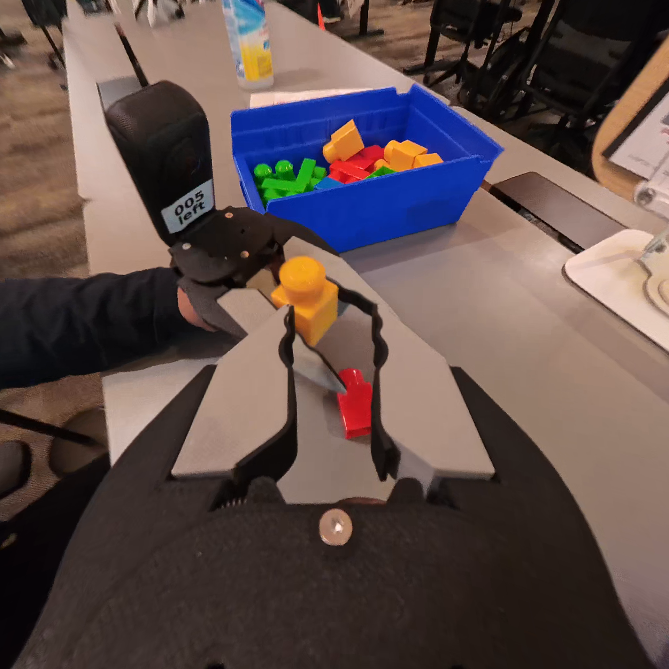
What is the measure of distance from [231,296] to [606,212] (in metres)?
0.56

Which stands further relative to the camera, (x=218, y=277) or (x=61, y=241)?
(x=61, y=241)

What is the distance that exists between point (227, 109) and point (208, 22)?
28.49 inches

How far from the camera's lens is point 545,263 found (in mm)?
369

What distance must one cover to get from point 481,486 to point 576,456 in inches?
10.57

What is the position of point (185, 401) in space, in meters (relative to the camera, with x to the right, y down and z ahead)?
(-0.042, 0.019, 0.079)

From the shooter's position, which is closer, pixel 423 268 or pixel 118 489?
pixel 118 489

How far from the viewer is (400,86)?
678 mm

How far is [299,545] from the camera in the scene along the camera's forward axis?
0.05m

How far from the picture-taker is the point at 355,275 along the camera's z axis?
198 mm

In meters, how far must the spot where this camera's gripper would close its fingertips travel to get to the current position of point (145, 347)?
0.23

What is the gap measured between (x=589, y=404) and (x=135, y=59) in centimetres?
125.6

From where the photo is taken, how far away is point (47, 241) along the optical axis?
1.51m

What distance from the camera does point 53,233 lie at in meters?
1.54

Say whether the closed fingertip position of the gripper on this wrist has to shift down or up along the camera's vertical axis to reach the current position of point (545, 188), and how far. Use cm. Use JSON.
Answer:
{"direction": "up", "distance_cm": 22.3}

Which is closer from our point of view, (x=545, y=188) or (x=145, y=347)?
(x=145, y=347)

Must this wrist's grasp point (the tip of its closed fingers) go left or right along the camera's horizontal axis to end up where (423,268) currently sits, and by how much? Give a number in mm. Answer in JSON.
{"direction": "right", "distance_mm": 116}

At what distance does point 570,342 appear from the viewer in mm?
306

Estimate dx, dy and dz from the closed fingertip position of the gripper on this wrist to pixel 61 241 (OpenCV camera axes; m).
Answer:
(-1.471, -0.487, 1.358)

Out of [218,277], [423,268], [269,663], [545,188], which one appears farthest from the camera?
[545,188]

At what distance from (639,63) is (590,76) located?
17.0 cm

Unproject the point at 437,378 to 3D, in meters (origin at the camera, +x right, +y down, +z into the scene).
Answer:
(0.032, 0.014, 0.089)

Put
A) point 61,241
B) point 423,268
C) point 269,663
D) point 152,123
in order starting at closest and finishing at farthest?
point 269,663
point 152,123
point 423,268
point 61,241

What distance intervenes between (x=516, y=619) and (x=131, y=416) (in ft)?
1.04

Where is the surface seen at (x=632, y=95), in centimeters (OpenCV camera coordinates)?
(25.7, -20.6, 24.2)

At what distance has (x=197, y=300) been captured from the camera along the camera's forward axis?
7.21 inches

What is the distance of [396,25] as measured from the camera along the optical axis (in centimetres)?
361.9
